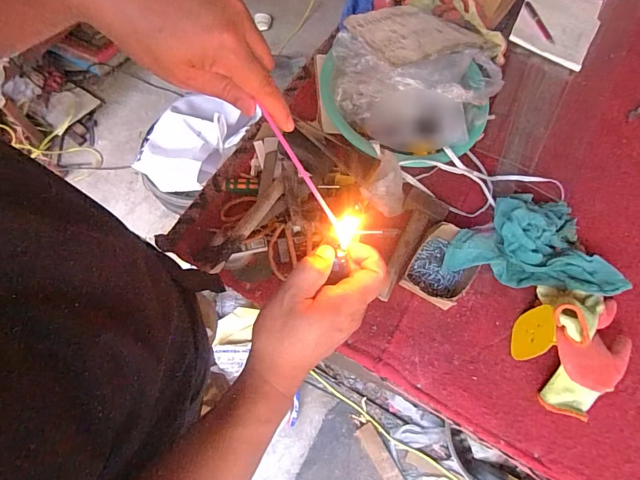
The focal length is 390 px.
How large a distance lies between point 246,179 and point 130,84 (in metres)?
1.52

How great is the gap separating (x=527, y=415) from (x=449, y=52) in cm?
65.1

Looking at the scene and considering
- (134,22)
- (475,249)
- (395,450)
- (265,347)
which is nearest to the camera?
(134,22)

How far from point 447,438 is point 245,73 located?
1.43 m

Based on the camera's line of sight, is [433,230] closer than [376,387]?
Yes

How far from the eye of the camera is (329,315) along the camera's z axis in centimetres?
33.1

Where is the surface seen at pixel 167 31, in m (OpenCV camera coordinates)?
(-0.110, -0.150, 0.277)

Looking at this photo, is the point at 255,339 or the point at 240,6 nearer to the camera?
the point at 240,6

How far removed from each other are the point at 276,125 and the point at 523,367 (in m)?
0.59

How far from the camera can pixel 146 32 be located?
0.28 m

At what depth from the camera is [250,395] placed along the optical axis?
1.086 feet

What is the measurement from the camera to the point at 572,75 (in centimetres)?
91.5

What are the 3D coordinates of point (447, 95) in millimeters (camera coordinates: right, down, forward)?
(233, -263, 703)

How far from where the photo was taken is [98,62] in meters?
1.82

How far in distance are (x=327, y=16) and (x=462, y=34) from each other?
1535 mm

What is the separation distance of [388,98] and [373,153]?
0.11 meters

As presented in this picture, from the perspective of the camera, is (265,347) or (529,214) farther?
(529,214)

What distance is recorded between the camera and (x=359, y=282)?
349mm

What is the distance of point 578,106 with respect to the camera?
884 mm

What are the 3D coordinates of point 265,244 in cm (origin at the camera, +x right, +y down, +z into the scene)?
(-9.7, 0.9, 68.7)

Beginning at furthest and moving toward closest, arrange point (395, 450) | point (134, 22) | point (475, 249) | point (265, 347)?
point (395, 450), point (475, 249), point (265, 347), point (134, 22)

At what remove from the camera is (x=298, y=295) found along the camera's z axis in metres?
0.33

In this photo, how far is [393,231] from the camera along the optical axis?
729mm
